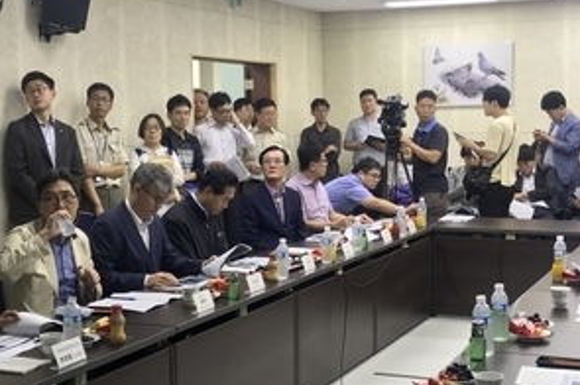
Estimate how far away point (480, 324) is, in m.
2.86
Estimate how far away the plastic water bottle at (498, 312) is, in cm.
317.4
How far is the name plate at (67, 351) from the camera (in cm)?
275.9
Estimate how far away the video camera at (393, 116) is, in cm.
674.6
